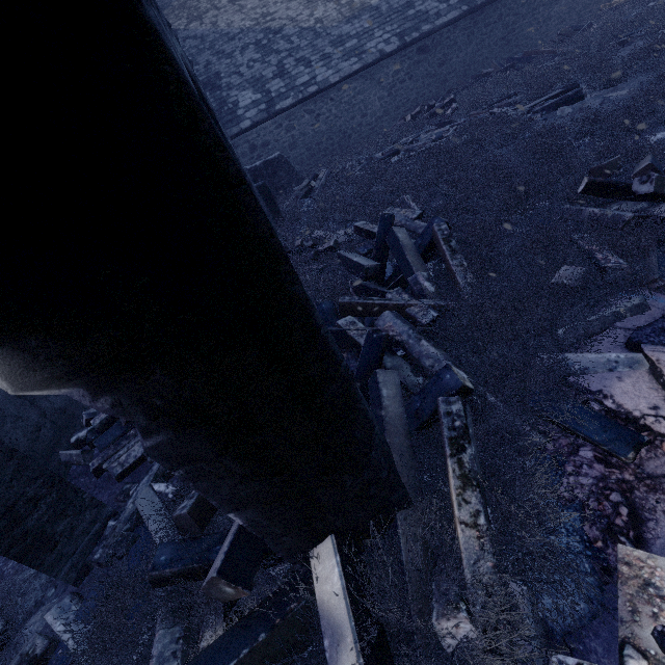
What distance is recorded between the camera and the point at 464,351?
9.52 feet

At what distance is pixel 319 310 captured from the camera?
3.97 metres

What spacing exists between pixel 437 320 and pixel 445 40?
1692cm

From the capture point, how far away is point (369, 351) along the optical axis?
2.95 meters

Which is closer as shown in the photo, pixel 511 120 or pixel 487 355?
pixel 487 355

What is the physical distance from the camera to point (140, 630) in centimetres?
233

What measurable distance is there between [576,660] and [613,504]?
0.81m

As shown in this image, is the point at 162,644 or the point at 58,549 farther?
the point at 58,549

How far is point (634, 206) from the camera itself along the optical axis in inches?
136

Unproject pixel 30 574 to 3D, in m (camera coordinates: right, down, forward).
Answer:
(-2.97, 2.38, 3.28)

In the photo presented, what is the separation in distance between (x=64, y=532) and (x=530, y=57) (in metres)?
19.1

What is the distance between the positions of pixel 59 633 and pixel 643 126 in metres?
9.62

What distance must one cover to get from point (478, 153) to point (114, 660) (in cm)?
853

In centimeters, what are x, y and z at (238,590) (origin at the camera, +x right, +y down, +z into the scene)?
(-52, 143, 184)

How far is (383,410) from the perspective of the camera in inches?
95.9

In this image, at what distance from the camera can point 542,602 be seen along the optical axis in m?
1.70

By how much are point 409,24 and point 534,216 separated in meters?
14.9

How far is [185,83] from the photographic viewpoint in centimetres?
58

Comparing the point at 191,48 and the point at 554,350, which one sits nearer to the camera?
the point at 554,350

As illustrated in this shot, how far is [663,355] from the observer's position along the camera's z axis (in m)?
2.24

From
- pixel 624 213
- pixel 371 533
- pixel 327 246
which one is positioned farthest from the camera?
pixel 327 246

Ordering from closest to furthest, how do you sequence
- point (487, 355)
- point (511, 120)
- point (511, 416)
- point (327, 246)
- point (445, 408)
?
point (445, 408)
point (511, 416)
point (487, 355)
point (327, 246)
point (511, 120)

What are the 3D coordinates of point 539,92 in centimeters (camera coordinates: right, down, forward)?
(556, -642, 891)
